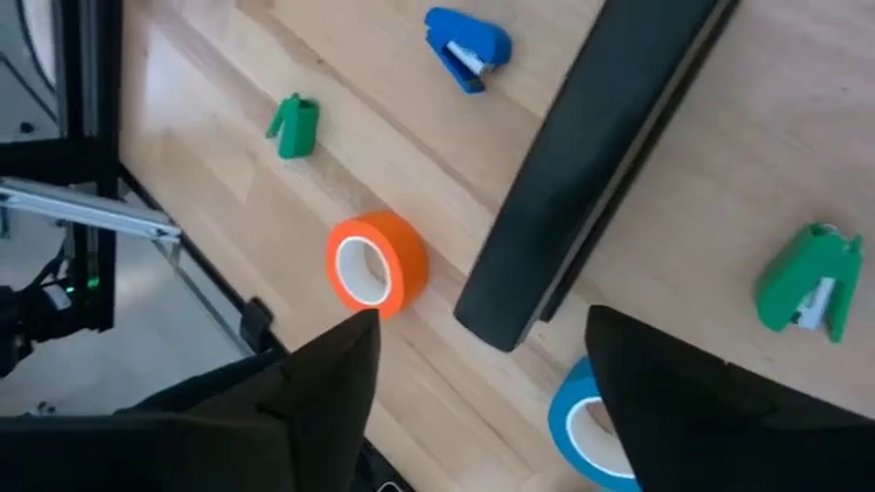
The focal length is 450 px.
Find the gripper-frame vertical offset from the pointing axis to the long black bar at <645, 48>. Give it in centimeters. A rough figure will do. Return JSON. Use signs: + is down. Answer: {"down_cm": -7}
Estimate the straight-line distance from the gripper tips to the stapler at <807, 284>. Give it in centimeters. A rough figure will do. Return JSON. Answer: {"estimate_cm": 12}
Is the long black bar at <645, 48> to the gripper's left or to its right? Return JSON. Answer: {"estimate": "right"}
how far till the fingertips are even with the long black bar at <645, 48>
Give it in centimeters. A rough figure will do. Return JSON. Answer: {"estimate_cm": 5}
